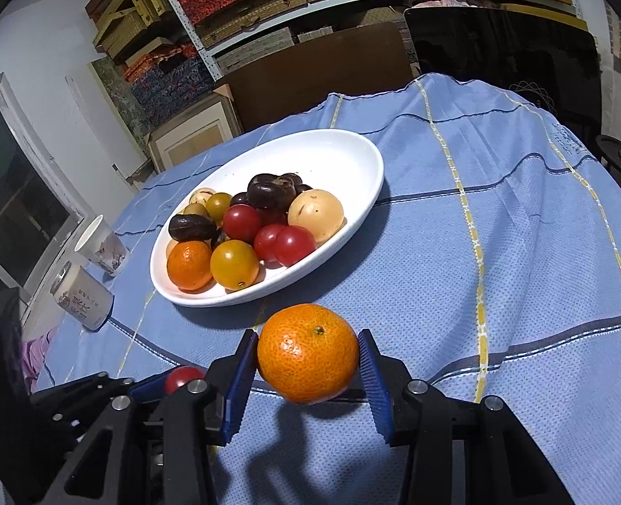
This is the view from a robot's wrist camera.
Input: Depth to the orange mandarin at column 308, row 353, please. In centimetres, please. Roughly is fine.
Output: 10 cm
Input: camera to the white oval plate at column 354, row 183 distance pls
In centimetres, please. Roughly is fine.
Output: 25 cm
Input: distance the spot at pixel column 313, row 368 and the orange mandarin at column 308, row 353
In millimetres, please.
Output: 6 mm
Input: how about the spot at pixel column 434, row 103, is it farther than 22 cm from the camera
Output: yes
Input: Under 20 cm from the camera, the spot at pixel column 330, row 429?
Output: yes
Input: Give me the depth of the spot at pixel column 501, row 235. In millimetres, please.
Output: 147 mm
